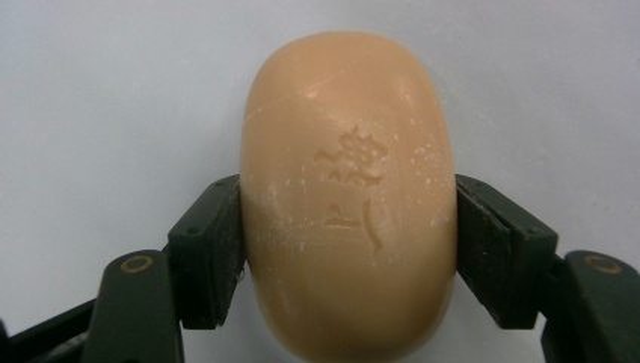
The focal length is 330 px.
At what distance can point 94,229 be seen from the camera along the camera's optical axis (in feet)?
0.343

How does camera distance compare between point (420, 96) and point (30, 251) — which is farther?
point (30, 251)

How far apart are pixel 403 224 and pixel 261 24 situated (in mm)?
79

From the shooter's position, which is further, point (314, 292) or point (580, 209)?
point (580, 209)

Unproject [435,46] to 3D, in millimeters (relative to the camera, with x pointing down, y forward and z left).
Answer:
(-44, 106, -38)

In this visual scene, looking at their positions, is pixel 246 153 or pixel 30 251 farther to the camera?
pixel 30 251

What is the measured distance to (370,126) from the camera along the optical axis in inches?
2.82

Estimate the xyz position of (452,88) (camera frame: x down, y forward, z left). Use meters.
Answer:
(-0.030, 0.105, -0.043)

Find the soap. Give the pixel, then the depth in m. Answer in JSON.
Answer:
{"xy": [347, 197], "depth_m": 0.071}

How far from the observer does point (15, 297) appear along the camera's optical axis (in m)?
0.104

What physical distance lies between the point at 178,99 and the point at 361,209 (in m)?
0.073

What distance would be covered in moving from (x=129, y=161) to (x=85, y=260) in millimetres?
35

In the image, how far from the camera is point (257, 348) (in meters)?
0.104

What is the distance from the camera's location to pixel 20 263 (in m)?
0.104

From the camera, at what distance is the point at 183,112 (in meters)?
0.106

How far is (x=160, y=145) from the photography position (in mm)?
106

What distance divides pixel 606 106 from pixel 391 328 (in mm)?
100

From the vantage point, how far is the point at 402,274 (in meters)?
0.072
